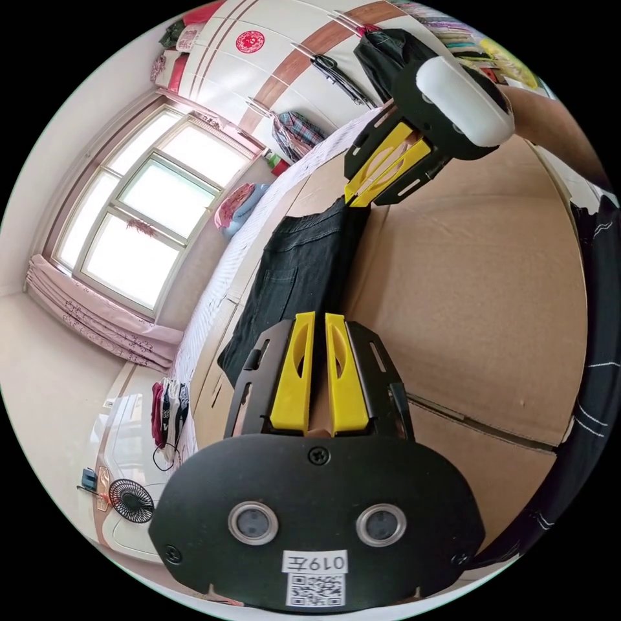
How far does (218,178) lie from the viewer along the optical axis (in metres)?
2.233

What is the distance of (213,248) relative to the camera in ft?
7.251

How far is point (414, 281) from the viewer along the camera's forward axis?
0.640ft

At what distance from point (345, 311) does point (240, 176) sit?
3.119m

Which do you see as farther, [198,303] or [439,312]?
[198,303]

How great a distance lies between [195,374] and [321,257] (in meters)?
0.930

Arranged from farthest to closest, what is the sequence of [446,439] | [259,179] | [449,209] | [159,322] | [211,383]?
1. [259,179]
2. [159,322]
3. [211,383]
4. [449,209]
5. [446,439]

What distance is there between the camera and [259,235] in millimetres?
890

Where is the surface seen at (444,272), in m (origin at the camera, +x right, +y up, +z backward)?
(0.145, 0.048, -0.169)

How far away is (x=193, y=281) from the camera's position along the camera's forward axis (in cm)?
214.3

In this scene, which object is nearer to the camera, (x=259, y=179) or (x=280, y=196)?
(x=280, y=196)

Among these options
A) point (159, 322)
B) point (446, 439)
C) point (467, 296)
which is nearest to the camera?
point (446, 439)

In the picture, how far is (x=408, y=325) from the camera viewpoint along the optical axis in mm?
185

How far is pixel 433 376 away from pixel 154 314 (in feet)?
9.715

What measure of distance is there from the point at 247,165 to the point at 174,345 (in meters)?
2.951

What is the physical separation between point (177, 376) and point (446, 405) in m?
1.902

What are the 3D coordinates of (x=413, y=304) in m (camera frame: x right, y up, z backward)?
(0.114, 0.012, -0.188)

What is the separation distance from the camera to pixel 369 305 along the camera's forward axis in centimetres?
23.2

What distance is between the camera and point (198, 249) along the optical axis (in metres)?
2.117

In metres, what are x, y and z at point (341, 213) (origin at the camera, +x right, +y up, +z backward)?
(0.047, 0.164, -0.268)

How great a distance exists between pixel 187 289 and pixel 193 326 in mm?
842

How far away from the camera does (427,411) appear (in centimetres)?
13.7

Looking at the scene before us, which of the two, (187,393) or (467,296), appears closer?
(467,296)
